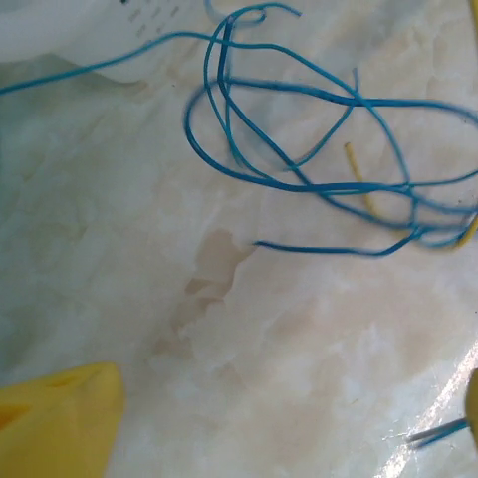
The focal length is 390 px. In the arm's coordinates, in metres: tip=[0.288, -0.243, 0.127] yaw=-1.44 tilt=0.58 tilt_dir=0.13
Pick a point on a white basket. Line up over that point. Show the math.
White basket: pixel (7, 19)
Spot straight below the gripper: (294, 334)
Error right in the image ≈ -0.083 m
Error up in the image ≈ 0.100 m
Image right, in the arm's axes = (cos(yaw), sin(yaw)) = (cos(-1.44), sin(-1.44)) = (0.130, -0.991)
Image up, in the arm's axes = (-sin(yaw), cos(yaw)) = (0.991, 0.130)
Move = error right × image right + error up × image up = -0.083 × (0.130, -0.991) + 0.100 × (0.991, 0.130) = (0.088, 0.095) m
Target = tip + move = (0.288, -0.243) + (0.088, 0.095) = (0.376, -0.148) m
Distance to move = √(0.088² + 0.095²) = 0.129 m
Already lined up (within 0.02 m)? 0.129 ≥ 0.02, so no
